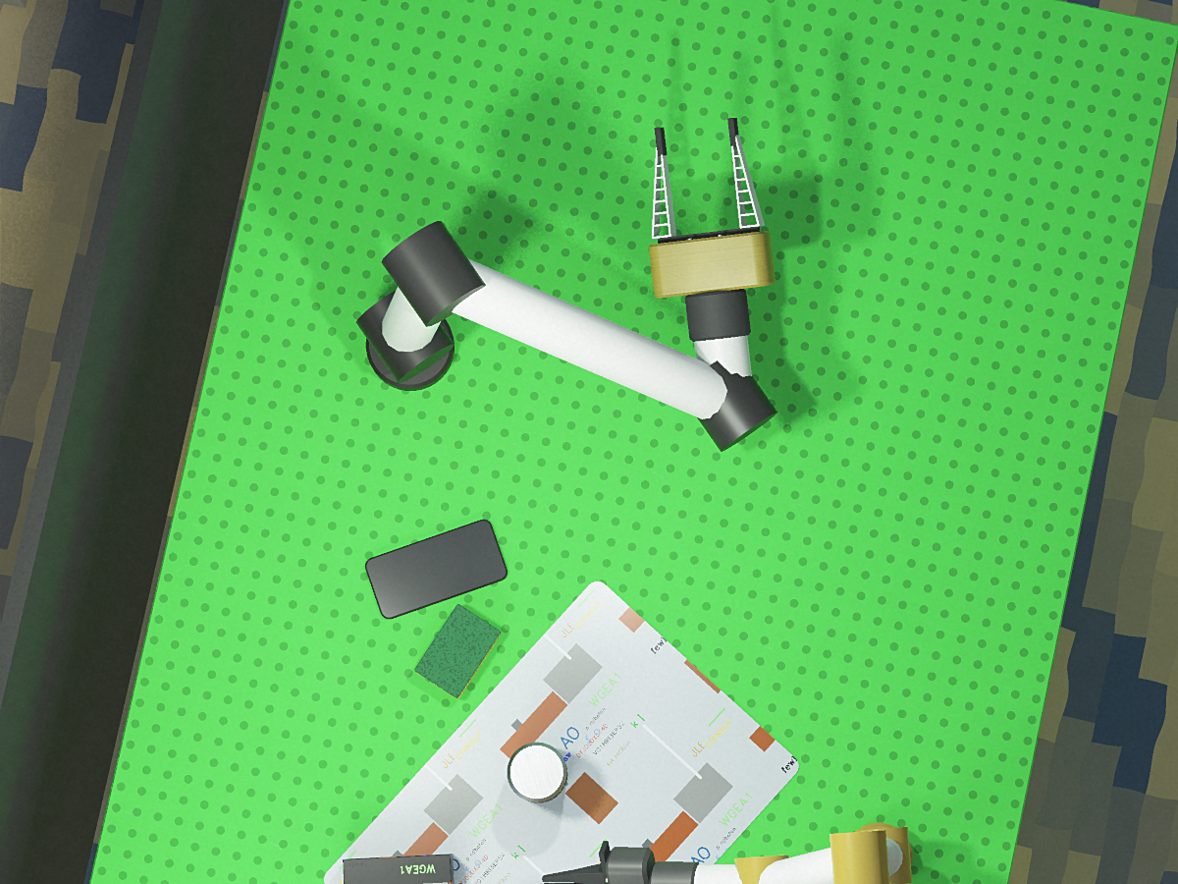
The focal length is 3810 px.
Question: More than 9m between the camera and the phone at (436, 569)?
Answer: Nope

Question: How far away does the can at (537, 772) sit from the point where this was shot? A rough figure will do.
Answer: 4.2m

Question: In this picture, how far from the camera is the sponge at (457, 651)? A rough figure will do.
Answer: 4.3m

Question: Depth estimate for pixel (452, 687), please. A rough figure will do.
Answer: 4.3m

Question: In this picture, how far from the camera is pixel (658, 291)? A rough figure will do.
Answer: 4.2m

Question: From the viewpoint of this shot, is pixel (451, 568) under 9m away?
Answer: Yep

